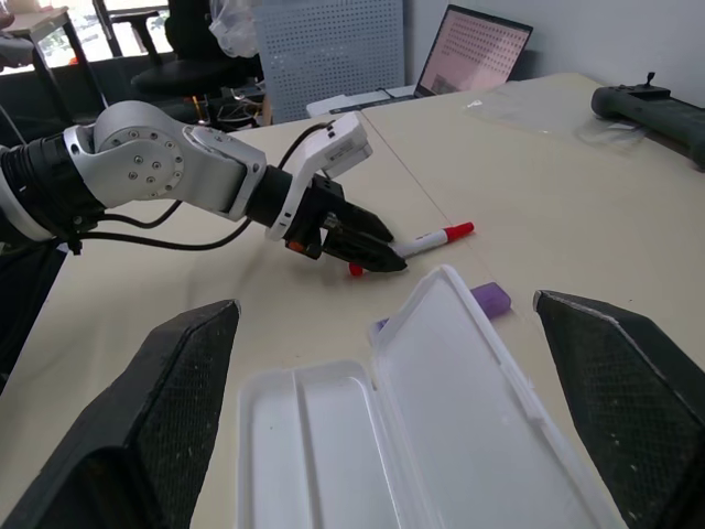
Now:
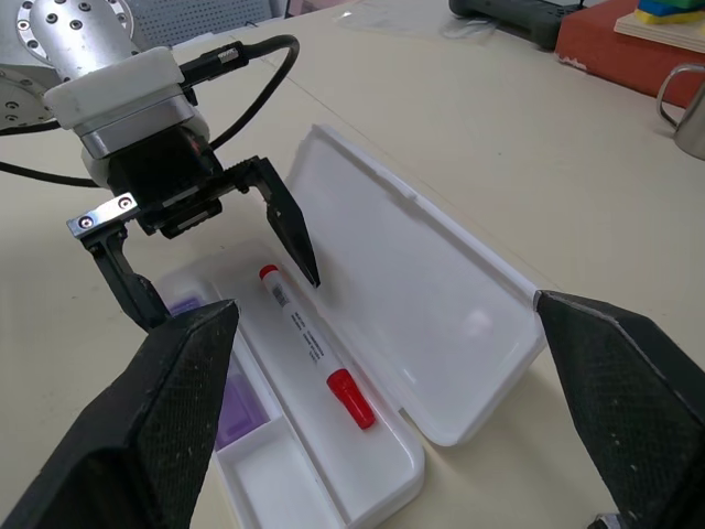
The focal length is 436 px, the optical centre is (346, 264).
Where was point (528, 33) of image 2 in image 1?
[685, 148]
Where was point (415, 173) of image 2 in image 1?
[520, 307]
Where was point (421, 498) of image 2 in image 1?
out of view
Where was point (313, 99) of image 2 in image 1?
[424, 195]
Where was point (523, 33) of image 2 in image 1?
[677, 147]
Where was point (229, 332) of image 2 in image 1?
on the gripper
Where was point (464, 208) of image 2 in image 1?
hidden
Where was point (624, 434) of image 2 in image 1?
on the gripper
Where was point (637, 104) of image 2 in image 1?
out of view
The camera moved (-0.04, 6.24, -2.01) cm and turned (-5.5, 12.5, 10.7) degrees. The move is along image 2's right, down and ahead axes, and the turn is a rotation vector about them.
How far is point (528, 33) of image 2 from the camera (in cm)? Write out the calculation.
In image 1: (685, 148)
Lens distortion: small
Corrected for the turn = (685, 148) rotated by (5.5, -12.5, -10.7) degrees = (534, 72)
Disparity in y = 72 − 33 = 39 px
Pixels from centre = 72 − 264 = -192 px
Depth = (focal length × move down − pixels from centre × move ahead) / disparity = (436 × 6.24 − (-192) × (-2.01)) / 39 = (2720.64 − 385.92) / 39 = 2334.72 / 39 = 59.9 cm
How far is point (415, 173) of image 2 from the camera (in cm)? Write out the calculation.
In image 1: (520, 307)
Lens distortion: small
Corrected for the turn = (520, 307) rotated by (5.5, -12.5, -10.7) degrees = (418, 241)
Disparity in y = 241 − 173 = 68 px
Pixels from centre = 241 − 264 = -23 px
Depth = (focal length × move down − pixels from centre × move ahead) / disparity = (436 × 6.24 − (-23) × (-2.01)) / 68 = (2720.64 − 46.23) / 68 = 2674.41 / 68 = 39.3 cm
